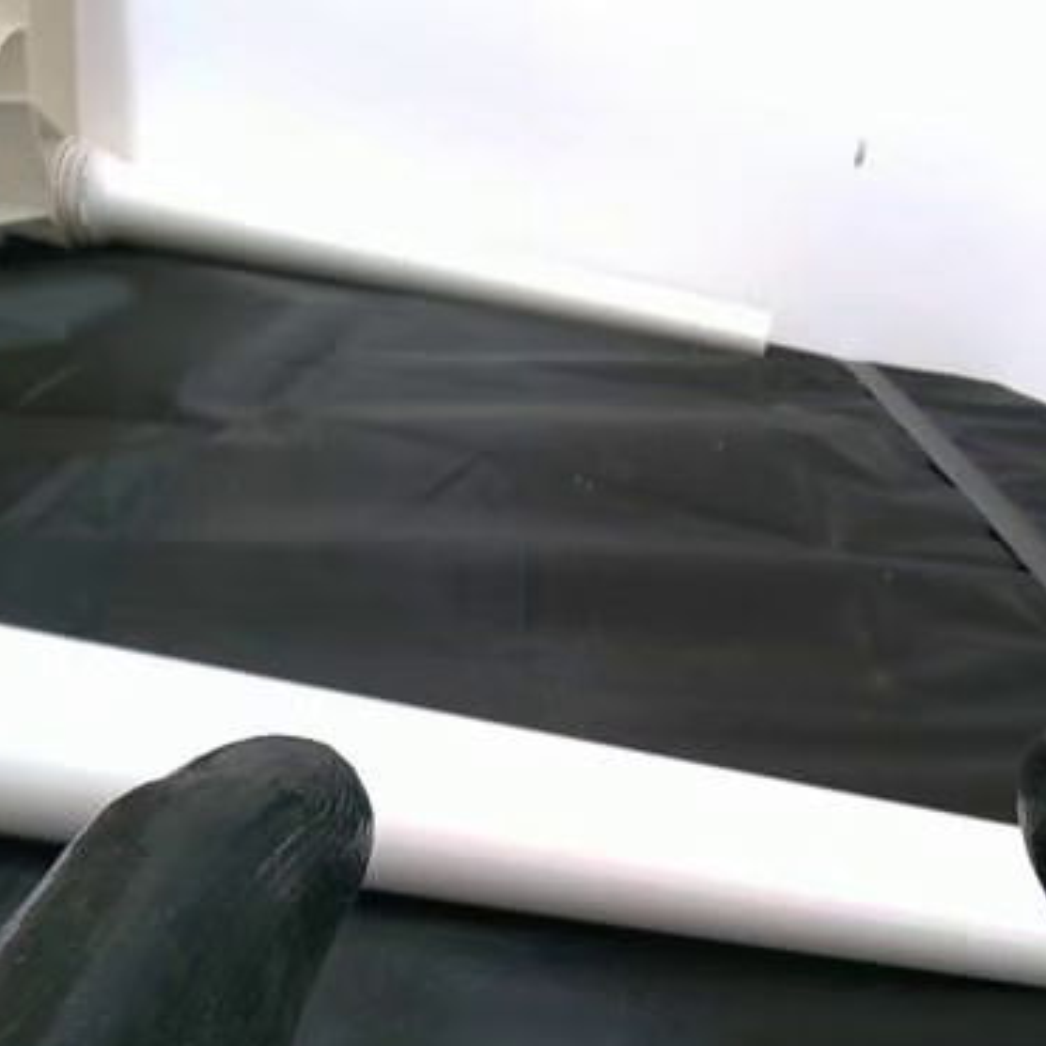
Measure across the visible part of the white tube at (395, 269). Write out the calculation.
Real size ≈ 34.0 cm
Opposite edges: (55, 185), (707, 346)
Size in pixels = √((707 − 55)² + (346 − 185)²) = 672 px
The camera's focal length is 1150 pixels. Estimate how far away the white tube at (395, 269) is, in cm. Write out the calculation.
Distance = focal length × real size / size in pixels = 1150 × 34.0 / 672 = 58.2 cm
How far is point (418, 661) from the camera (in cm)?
24.1
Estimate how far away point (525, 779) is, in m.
0.18
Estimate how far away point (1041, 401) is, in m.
0.63
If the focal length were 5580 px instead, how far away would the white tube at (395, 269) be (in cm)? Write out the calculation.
Distance = focal length × real size / size in pixels = 5580 × 34.0 / 672 = 282.3 cm
